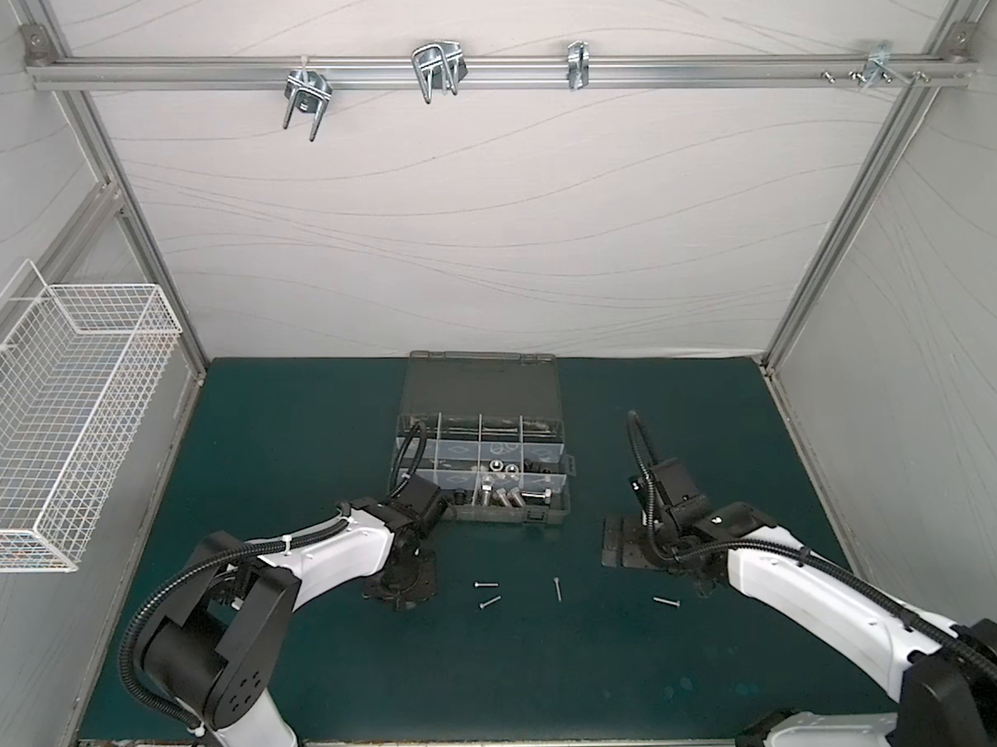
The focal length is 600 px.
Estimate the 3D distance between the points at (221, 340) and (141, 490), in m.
0.337
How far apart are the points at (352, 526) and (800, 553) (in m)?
0.430
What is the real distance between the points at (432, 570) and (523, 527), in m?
0.224
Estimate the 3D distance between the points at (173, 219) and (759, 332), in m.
1.130
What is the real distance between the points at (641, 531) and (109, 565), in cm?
81.6
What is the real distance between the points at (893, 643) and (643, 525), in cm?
35.1
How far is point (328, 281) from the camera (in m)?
1.112
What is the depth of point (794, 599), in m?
0.541
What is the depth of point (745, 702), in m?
0.827
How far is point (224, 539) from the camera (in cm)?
50.6
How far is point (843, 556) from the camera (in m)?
0.971
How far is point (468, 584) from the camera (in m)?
0.926
